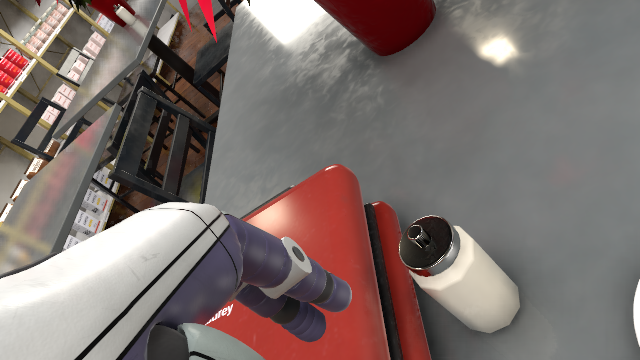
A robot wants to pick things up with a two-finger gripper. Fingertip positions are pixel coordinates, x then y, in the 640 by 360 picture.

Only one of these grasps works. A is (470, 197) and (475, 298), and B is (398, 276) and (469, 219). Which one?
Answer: B

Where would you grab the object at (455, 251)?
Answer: [[405, 287], [469, 221]]

